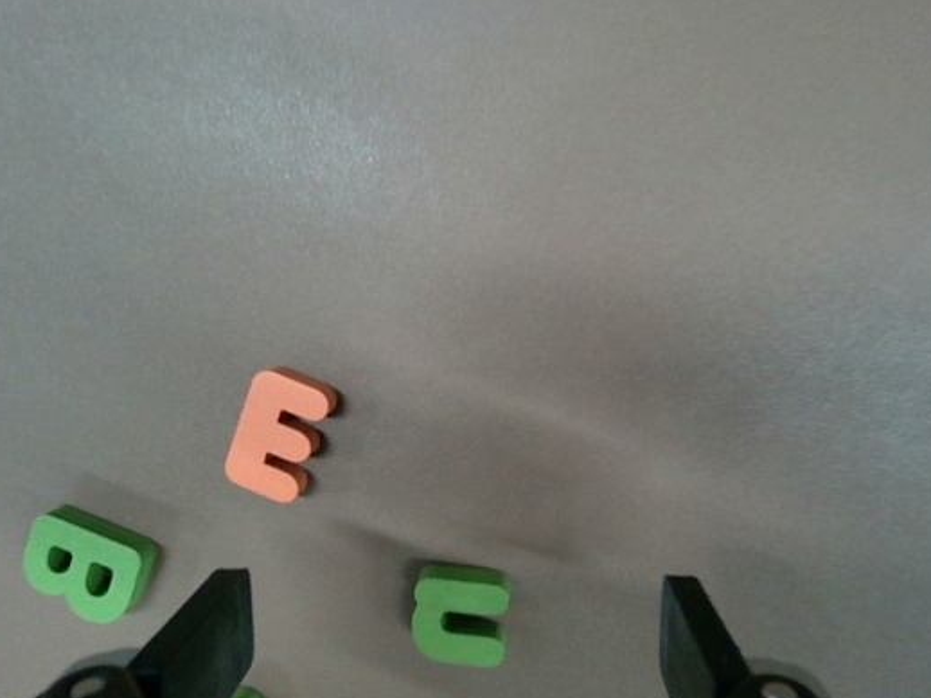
Looking at a see-through print of this image from the printed side, is the small green letter seen at (87, 560) to the left or right of the orange letter seen at (274, 439)? Answer: left
To move the small green letter seen at (87, 560) toward the middle of the image, do I slide it right or left? Answer: right
